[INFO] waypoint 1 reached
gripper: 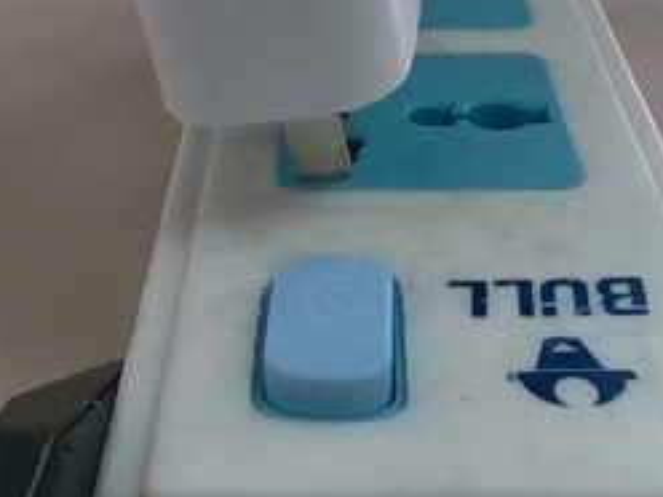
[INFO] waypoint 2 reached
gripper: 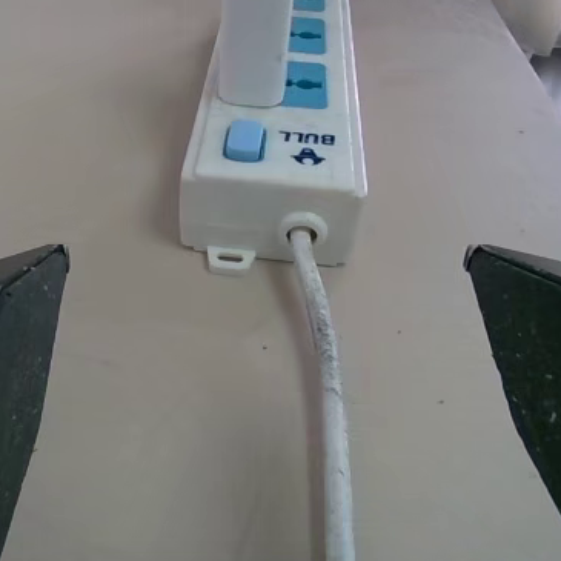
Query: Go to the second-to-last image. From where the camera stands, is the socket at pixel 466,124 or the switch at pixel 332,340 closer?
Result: The nearer to the camera, of the socket at pixel 466,124 and the switch at pixel 332,340, is the switch.
